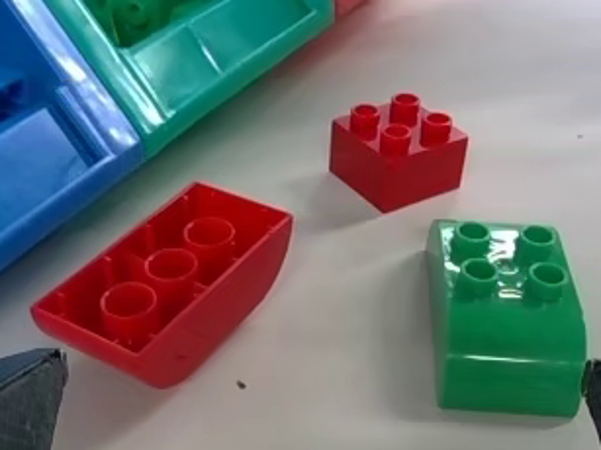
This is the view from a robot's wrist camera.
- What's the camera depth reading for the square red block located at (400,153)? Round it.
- 9 inches.
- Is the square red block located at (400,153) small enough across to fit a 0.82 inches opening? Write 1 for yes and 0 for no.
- 0
